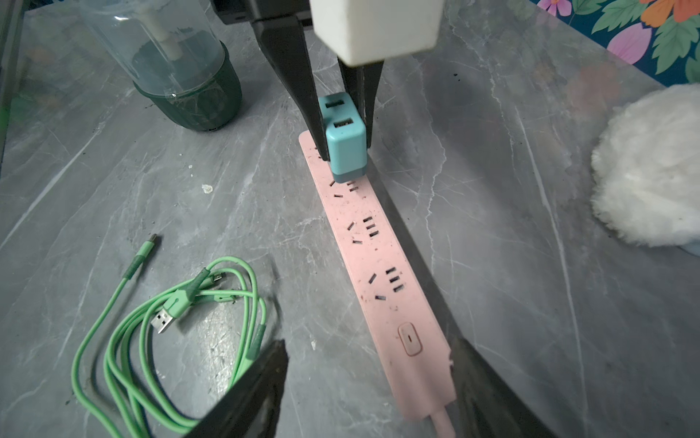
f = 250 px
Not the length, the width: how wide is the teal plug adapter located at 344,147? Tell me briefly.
2.5 centimetres
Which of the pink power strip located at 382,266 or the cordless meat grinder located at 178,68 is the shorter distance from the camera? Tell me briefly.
It looks like the pink power strip is nearer.
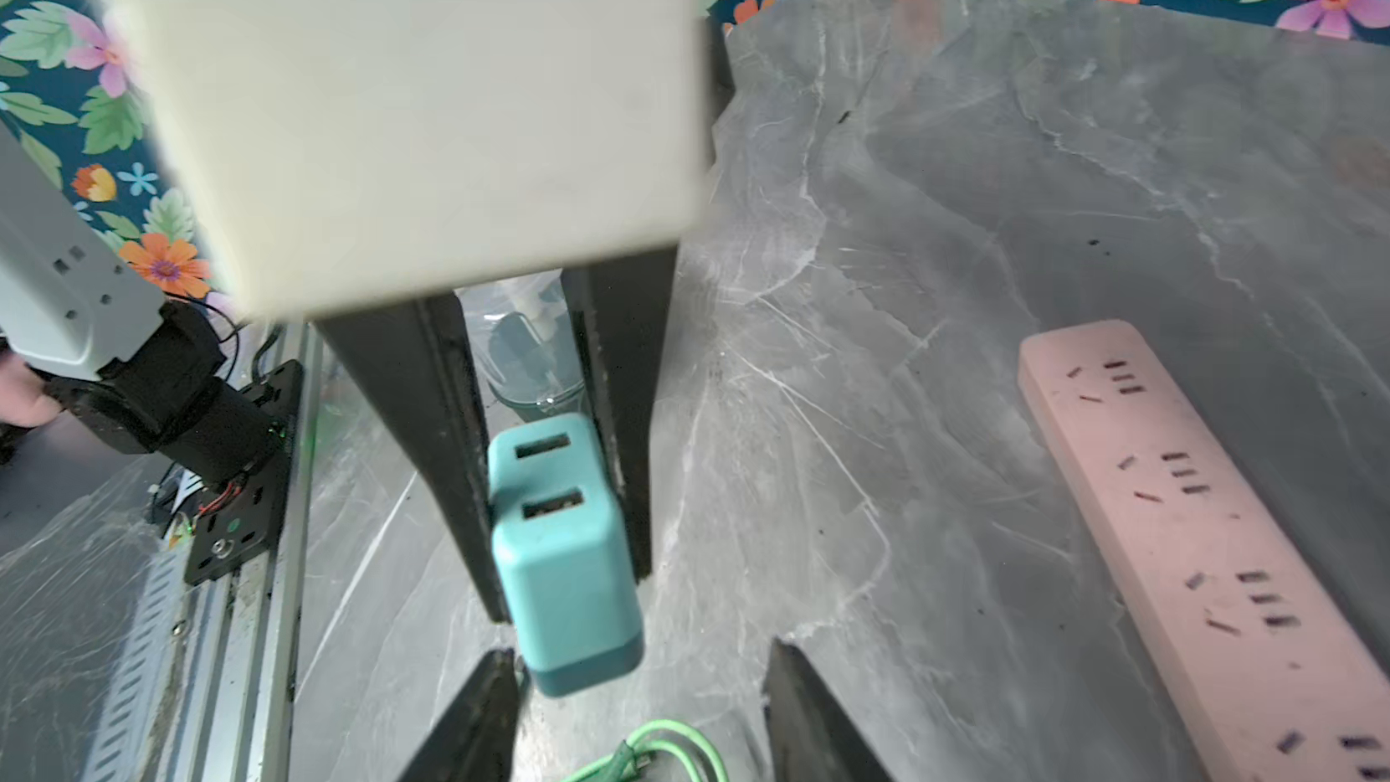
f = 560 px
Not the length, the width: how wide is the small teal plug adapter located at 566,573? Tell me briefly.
2.5 centimetres
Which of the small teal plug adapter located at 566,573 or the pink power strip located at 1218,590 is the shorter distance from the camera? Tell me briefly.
It looks like the small teal plug adapter is nearer.
